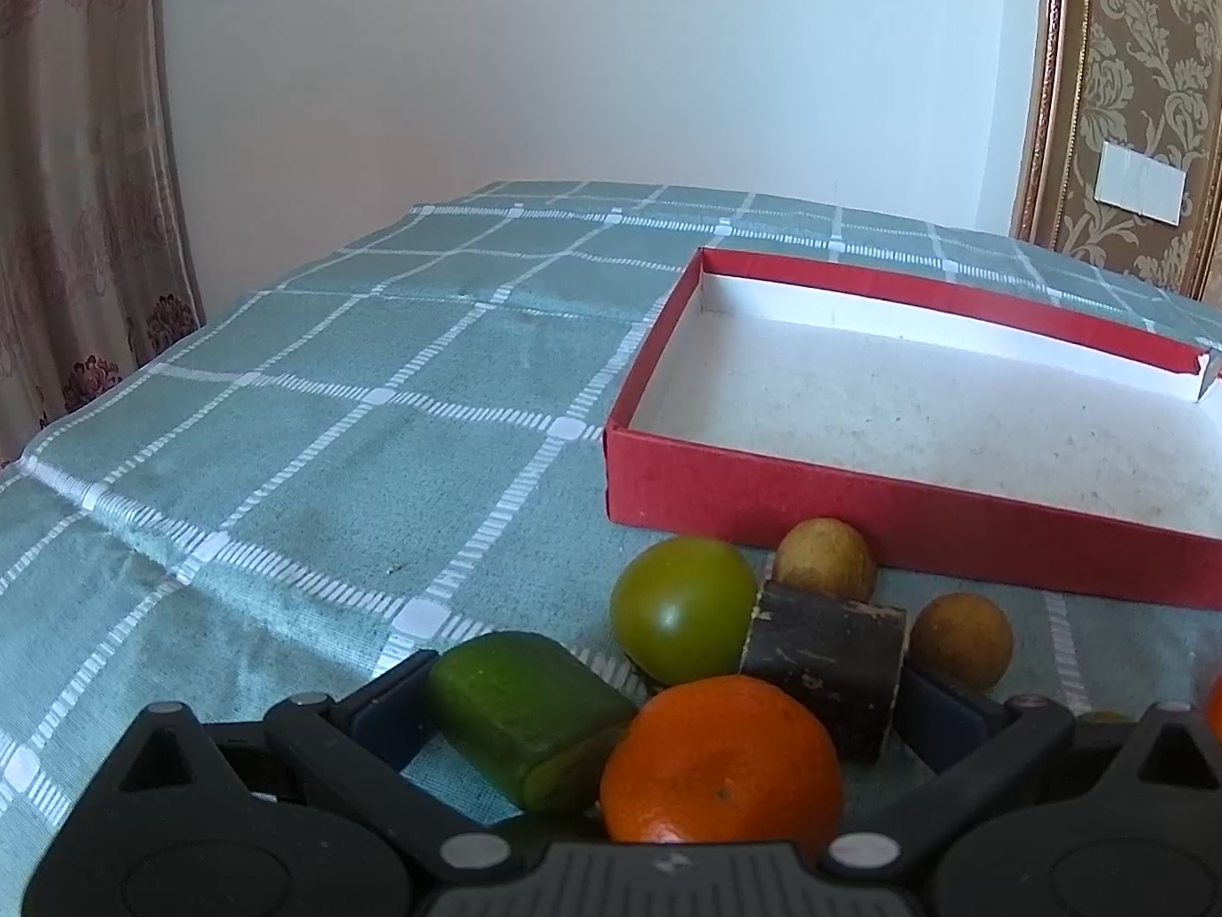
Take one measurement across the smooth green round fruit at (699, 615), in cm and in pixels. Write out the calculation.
Physical size ≈ 3.3 cm
Edge pixels: (612, 594), (748, 628)
Size in the image = √((748 − 612)² + (628 − 594)²) = 140 px
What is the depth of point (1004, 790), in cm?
7.0
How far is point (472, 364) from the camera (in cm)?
29.5
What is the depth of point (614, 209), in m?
0.521
